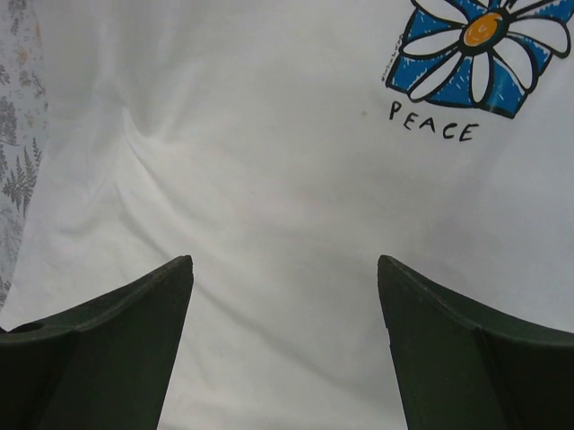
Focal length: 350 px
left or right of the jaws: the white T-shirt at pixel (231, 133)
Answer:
The white T-shirt at pixel (231, 133) lies to the gripper's left.
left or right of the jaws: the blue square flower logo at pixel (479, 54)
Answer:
The blue square flower logo at pixel (479, 54) lies to the gripper's right.
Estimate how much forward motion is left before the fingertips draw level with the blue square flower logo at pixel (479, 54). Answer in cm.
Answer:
Counting only the direction the gripper points, the blue square flower logo at pixel (479, 54) is ahead of the jaw tips by 9.2 centimetres.
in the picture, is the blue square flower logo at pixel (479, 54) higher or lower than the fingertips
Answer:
In the picture, the blue square flower logo at pixel (479, 54) appears higher than the fingertips.
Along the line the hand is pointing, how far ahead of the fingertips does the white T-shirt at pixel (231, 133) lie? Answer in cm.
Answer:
Looking down the gripper's axis, the fingertips are behind the white T-shirt at pixel (231, 133) by 12.0 centimetres.
